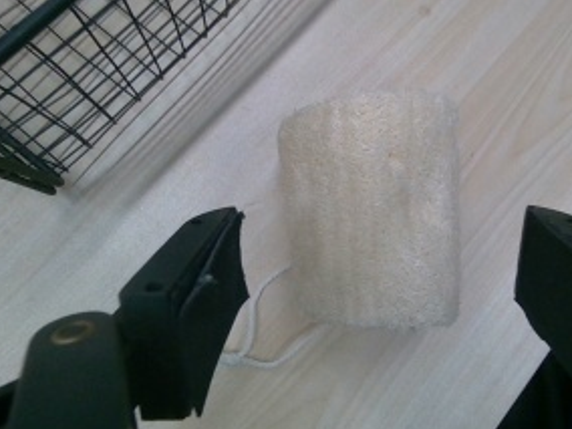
[request] Width of the loofah please.
A. 5.9 centimetres
B. 2.8 centimetres
[reply] A
